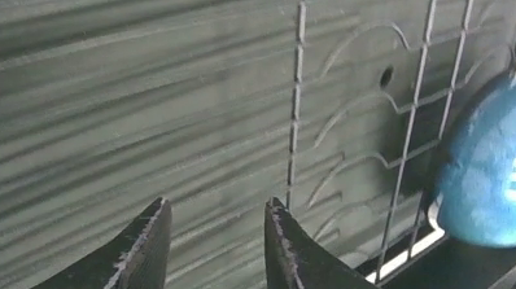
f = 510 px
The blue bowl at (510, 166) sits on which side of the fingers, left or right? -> Right.
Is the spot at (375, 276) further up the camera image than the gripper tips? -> No.
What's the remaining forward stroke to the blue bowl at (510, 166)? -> Roughly 112 millimeters.
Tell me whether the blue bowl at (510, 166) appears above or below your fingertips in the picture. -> Above.
